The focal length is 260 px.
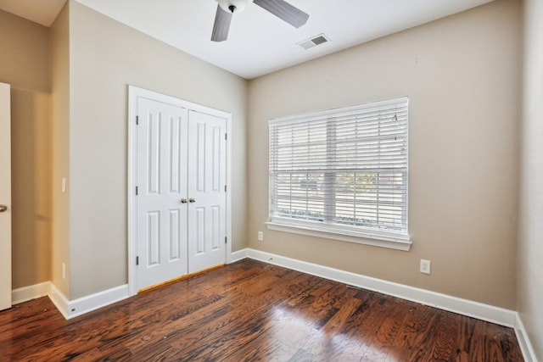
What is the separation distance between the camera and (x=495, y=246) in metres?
2.21

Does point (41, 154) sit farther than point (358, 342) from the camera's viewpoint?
Yes

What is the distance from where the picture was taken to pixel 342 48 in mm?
3023

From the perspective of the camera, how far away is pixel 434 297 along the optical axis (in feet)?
8.09

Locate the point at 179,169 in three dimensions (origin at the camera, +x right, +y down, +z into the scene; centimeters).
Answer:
(-110, -14, 310)

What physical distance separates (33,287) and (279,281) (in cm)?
254

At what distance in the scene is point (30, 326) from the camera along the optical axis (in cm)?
212

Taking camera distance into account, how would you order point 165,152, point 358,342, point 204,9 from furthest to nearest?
1. point 165,152
2. point 204,9
3. point 358,342

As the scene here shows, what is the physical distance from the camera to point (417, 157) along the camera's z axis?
2.57 metres

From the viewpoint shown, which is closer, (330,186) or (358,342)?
(358,342)

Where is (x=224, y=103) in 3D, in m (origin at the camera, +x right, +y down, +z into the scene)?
(-0.66, -1.10, 3.66)

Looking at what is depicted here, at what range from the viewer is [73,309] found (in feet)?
7.46

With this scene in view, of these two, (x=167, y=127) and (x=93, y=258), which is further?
(x=167, y=127)

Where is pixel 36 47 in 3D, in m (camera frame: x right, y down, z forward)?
(-2.35, -1.33, 2.60)

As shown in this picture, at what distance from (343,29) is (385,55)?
1.78 ft

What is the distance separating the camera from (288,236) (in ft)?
11.8

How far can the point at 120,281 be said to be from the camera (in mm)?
2605

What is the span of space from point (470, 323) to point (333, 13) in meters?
2.96

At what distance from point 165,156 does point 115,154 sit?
505 millimetres

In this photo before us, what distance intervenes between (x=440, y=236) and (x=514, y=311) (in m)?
0.75

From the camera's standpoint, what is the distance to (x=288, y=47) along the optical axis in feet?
9.86

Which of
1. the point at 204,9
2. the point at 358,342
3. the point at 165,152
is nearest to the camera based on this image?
the point at 358,342

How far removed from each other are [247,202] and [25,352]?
2.75 m
